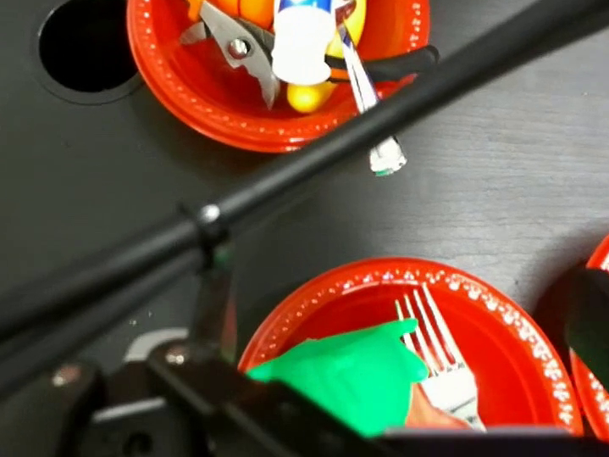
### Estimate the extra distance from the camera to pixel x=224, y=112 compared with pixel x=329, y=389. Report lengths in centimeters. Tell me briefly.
Looks like 6.4 centimetres.

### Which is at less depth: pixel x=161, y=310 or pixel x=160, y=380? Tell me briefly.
Looks like pixel x=160, y=380.

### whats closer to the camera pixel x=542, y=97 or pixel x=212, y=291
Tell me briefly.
Looks like pixel x=212, y=291.

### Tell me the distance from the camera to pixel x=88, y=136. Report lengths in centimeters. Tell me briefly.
Close to 38.0 centimetres.

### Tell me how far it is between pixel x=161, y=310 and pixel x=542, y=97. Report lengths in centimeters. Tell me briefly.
Around 27.4 centimetres.

